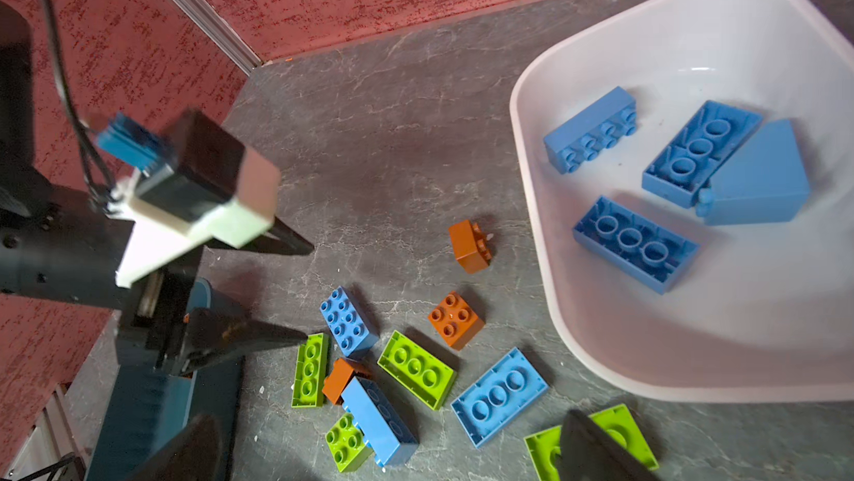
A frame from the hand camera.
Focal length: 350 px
If you cut the photo vertically between the orange brick located at (345, 370) and the blue brick located at (511, 385), would the blue brick located at (511, 385) be on the right-hand piece?
Yes.

Coming at the blue brick located at (511, 385) from the side opposite the orange brick located at (345, 370): is that the left or right in the camera image?
Right.

To centre the white tub located at (766, 327) in the photo, should the white tub located at (766, 327) be slid left or right, as seen from the camera?
Left.

